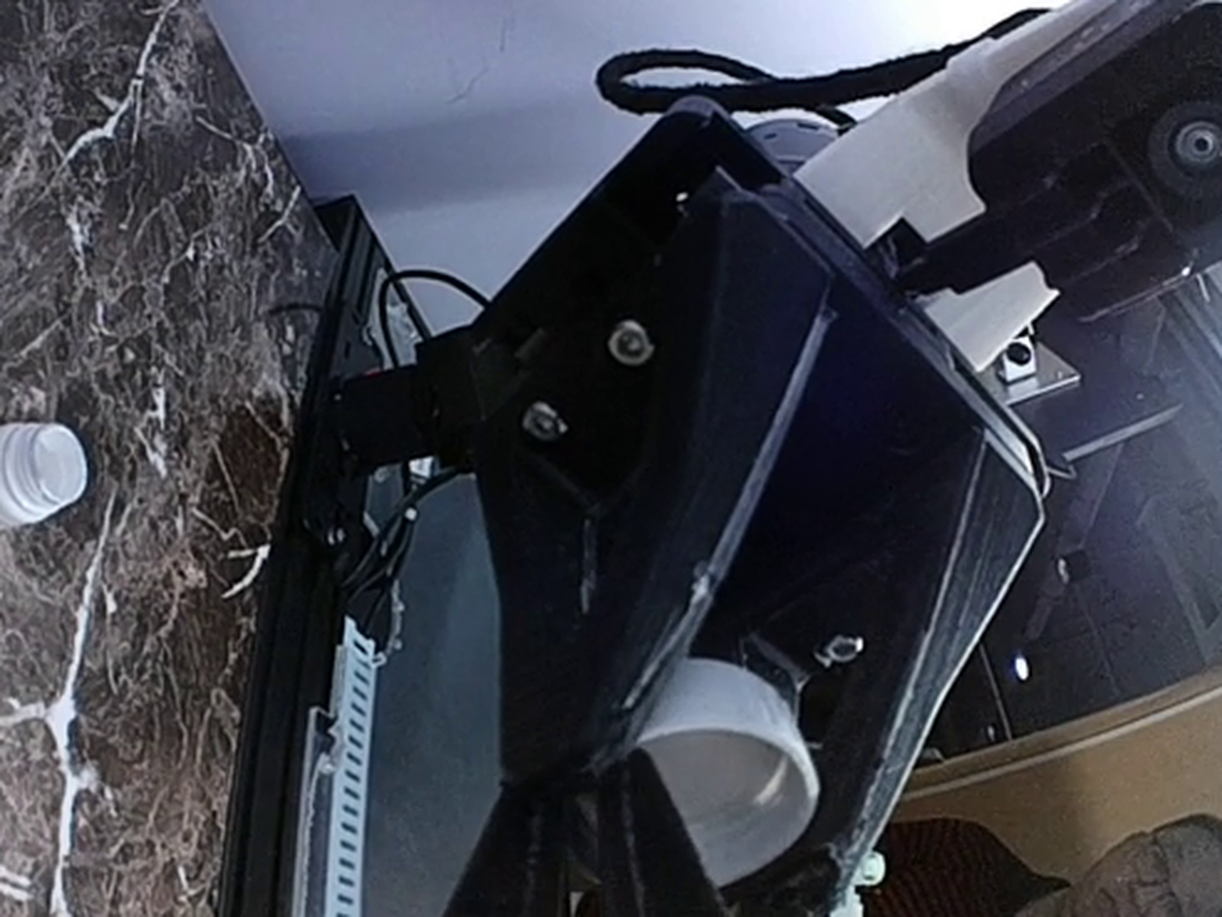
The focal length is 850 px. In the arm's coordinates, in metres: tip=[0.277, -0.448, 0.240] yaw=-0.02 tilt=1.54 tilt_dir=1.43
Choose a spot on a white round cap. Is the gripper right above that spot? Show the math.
White round cap: pixel (725, 742)
Spot straight below the gripper: (584, 786)
Gap right in the image ≈ -0.006 m (measured parallel to the ground, though from here the point appears right of the landing spot)
Gap up in the image ≈ -0.002 m
Image right, in the arm's axes = (cos(yaw), sin(yaw)) = (cos(-0.02), sin(-0.02)) = (1.000, -0.020)
Image up, in the arm's axes = (-sin(yaw), cos(yaw)) = (0.020, 1.000)
Move = gap right × image right + gap up × image up = -0.006 × (1.000, -0.020) + (-0.002) × (0.020, 1.000) = (-0.006, -0.002) m
New position = tip + move = (0.277, -0.448) + (-0.006, -0.002) = (0.271, -0.450) m
Length of the move = √((-0.006)² + (-0.002)²) = 0.006 m
Lined up (within 0.02 m)? 0.006 < 0.02, so yes
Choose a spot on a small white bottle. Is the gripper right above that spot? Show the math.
Small white bottle: pixel (3, 479)
Spot straight below the gripper: (584, 786)
Gap right in the image ≈ 0.001 m
Gap up in the image ≈ 0.112 m
Image right, in the arm's axes = (cos(yaw), sin(yaw)) = (cos(-0.02), sin(-0.02)) = (1.000, -0.020)
Image up, in the arm's axes = (-sin(yaw), cos(yaw)) = (0.020, 1.000)
Move = gap right × image right + gap up × image up = 0.001 × (1.000, -0.020) + 0.112 × (0.020, 1.000) = (0.003, 0.112) m
New position = tip + move = (0.277, -0.448) + (0.003, 0.112) = (0.280, -0.336) m
Length of the move = √(0.003² + 0.112²) = 0.112 m
Lined up (within 0.02 m)? 0.112 ≥ 0.02, so no
